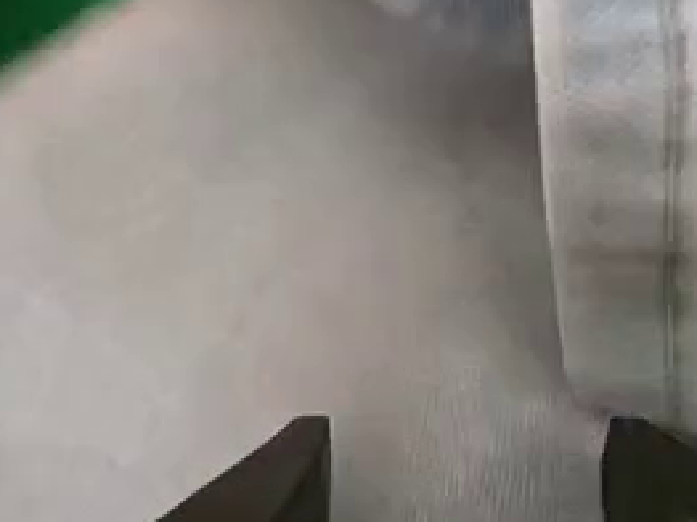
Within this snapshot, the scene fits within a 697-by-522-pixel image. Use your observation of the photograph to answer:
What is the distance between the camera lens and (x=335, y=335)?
0.141m

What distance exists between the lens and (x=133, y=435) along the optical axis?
0.485 ft

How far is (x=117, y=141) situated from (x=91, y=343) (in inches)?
1.51

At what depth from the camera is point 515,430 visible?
0.124 metres

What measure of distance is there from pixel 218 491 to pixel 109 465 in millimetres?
75

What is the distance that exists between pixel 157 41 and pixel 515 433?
101 mm

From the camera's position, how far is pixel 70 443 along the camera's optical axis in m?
0.150

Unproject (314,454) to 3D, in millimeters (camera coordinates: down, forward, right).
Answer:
(21, 91, -4)

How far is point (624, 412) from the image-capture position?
12.0 centimetres

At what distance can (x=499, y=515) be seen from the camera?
0.397 ft

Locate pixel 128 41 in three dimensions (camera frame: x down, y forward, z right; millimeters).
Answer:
(-42, 169, -42)

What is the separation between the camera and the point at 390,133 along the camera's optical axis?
15.2cm

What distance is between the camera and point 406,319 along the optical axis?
137mm

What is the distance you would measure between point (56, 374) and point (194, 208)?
0.039 meters

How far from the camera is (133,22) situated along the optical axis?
170 millimetres

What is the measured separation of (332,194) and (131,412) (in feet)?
0.170

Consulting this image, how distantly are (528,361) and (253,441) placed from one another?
47 millimetres

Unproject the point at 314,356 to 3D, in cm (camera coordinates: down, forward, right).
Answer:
(1.6, 14.1, -0.6)
